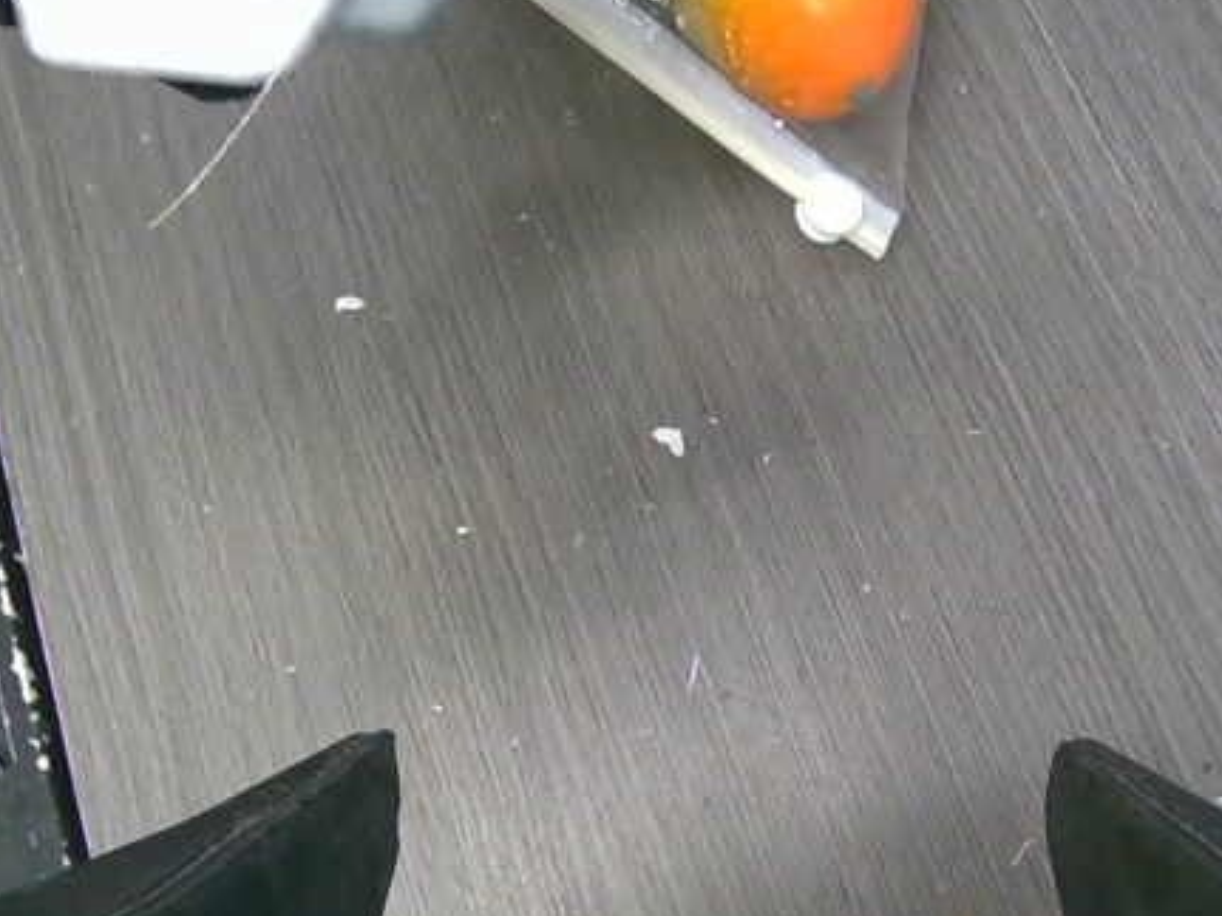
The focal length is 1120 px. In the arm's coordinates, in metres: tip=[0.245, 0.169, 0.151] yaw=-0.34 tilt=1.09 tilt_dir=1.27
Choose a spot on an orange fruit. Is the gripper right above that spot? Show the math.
Orange fruit: at (800, 18)
Where the gripper would land: (765, 811)
Error right in the picture ≈ 0.013 m
Error up in the picture ≈ 0.188 m
Picture right, in the arm's axes = (cos(yaw), sin(yaw)) = (cos(-0.34), sin(-0.34)) = (0.943, -0.333)
Picture up, in the arm's axes = (-sin(yaw), cos(yaw)) = (0.333, 0.943)
Move = error right × picture right + error up × picture up = 0.013 × (0.943, -0.333) + 0.188 × (0.333, 0.943) = (0.075, 0.173) m
New position = tip + move = (0.245, 0.169) + (0.075, 0.173) = (0.320, 0.342) m
Length of the move = √(0.075² + 0.173²) = 0.189 m
Lined up (within 0.02 m)? 0.189 ≥ 0.02, so no
